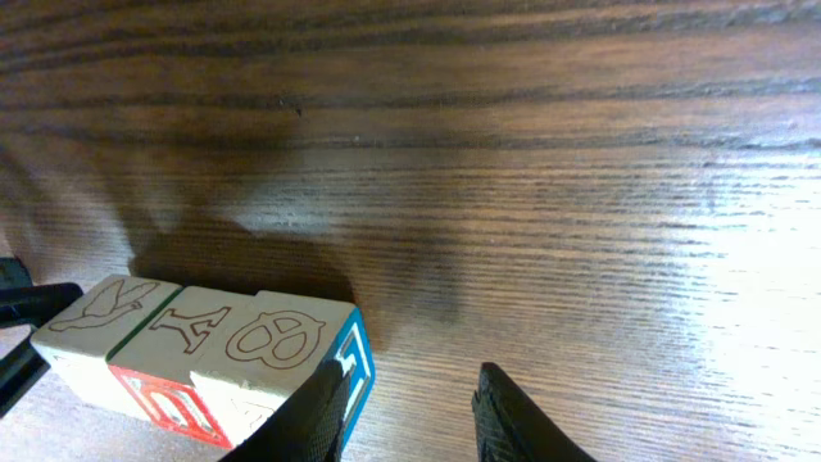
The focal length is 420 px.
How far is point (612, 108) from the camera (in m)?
0.07
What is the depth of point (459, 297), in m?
0.10
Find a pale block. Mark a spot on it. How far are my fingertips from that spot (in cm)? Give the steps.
Where the fingertips would meet: pixel (405, 382), depth ≈ 9.5 cm
Pale block: pixel (86, 333), depth ≈ 11.5 cm
Ahead = object depth - fingertip depth = 11.5 - 9.5 = 2.0 cm
Right of the fingertips ≈ -8.9 cm
Down from the fingertips ≈ -0.6 cm
Distance = √(ahead² + right² + down²) = √(2.0² + (-8.9)² + (-0.6)²) = 9.1 cm
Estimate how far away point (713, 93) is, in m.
0.07
